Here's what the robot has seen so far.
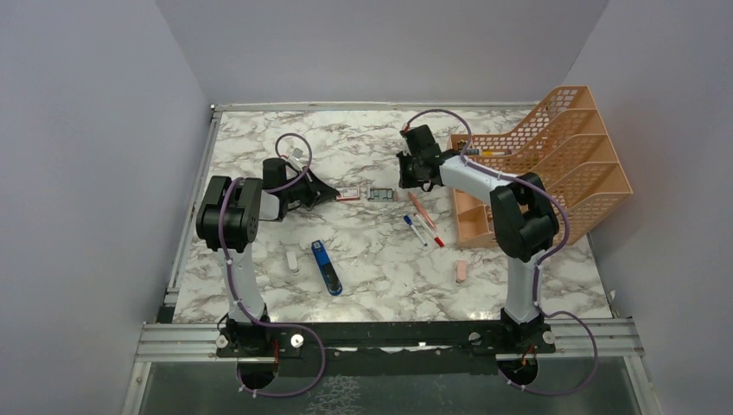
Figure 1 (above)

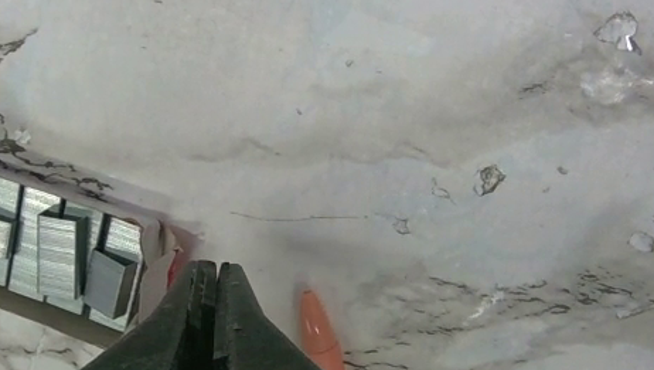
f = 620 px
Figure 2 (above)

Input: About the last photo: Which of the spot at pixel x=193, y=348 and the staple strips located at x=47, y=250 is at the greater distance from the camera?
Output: staple strips located at x=47, y=250
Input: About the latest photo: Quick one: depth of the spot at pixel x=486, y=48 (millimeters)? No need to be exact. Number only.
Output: 160
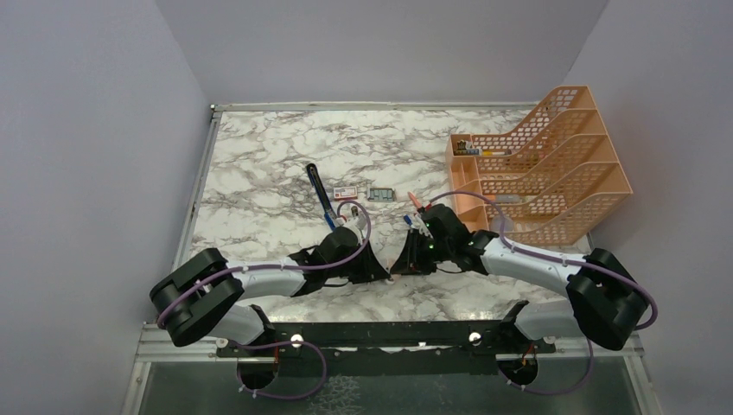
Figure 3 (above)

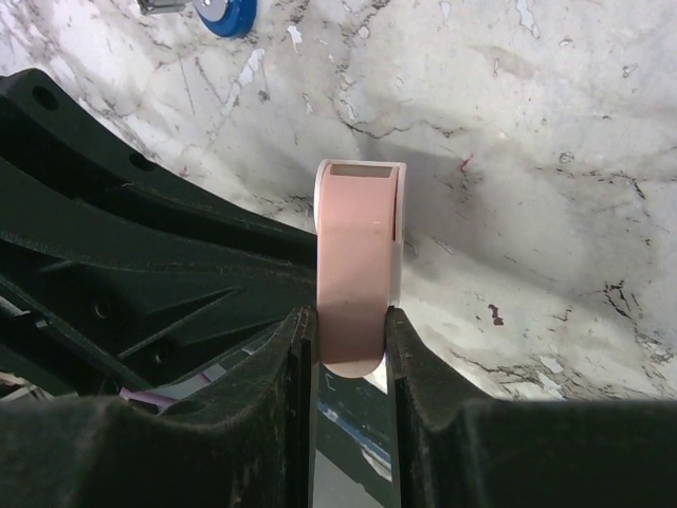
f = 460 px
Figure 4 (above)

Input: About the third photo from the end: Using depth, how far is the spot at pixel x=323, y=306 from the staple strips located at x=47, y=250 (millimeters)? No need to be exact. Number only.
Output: 83
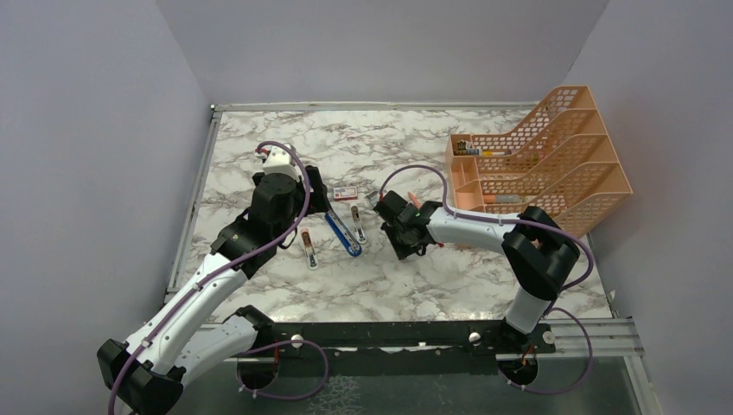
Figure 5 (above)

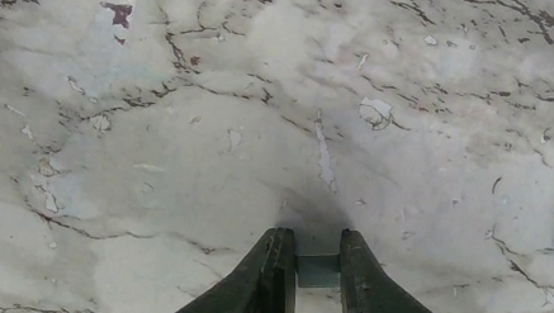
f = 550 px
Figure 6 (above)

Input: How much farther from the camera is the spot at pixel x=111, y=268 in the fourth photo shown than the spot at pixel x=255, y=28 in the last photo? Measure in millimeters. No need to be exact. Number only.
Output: 27
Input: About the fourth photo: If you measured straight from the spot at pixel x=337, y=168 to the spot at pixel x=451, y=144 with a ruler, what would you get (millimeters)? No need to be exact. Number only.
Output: 40
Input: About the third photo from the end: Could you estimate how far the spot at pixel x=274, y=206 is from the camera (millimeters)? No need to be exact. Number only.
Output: 246
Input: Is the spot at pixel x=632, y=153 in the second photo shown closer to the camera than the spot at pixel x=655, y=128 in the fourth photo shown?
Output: no
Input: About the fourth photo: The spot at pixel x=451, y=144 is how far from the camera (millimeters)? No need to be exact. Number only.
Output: 151
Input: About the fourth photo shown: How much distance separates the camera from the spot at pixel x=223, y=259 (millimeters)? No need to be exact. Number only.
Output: 152
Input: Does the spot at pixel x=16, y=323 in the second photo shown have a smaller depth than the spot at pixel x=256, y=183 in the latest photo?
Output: no
